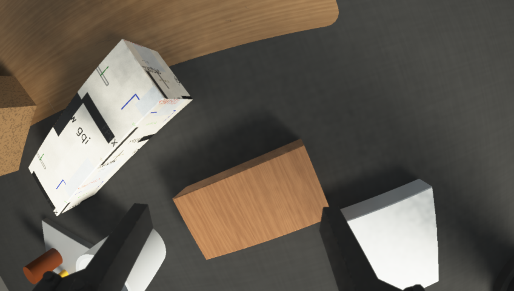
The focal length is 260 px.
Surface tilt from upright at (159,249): 4°
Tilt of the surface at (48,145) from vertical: 90°
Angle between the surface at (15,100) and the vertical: 0°
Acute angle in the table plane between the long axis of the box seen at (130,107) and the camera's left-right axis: 38°
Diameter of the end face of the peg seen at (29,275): 3 cm
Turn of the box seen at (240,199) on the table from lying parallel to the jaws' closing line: 25°
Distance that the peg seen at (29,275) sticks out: 6 cm
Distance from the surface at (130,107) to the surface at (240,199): 11 cm
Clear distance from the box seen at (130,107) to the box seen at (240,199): 6 cm
